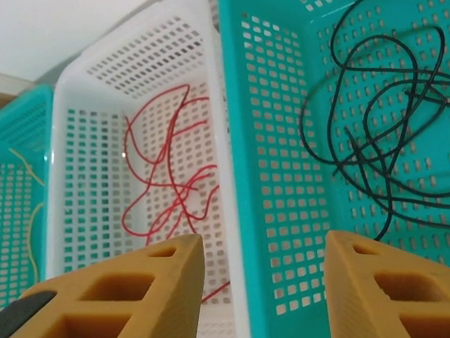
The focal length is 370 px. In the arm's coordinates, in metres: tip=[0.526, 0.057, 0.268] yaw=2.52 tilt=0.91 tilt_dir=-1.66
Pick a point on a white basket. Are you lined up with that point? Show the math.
White basket: pixel (152, 55)
Spot straight below the gripper: (436, 230)
Error right in the picture ≈ -0.280 m
Error up in the picture ≈ 0.195 m
Picture right, in the arm's axes = (cos(yaw), sin(yaw)) = (cos(2.52), sin(2.52)) = (-0.813, 0.582)
Picture up, in the arm's axes = (-sin(yaw), cos(yaw)) = (-0.582, -0.813)
Move = error right × picture right + error up × picture up = -0.280 × (-0.813, 0.582) + 0.195 × (-0.582, -0.813) = (0.114, -0.321) m
Target = tip + move = (0.526, 0.057) + (0.114, -0.321) = (0.640, -0.264) m
Distance to move = √(0.114² + (-0.321)²) = 0.341 m
Lined up (within 0.02 m)? 0.341 ≥ 0.02, so no
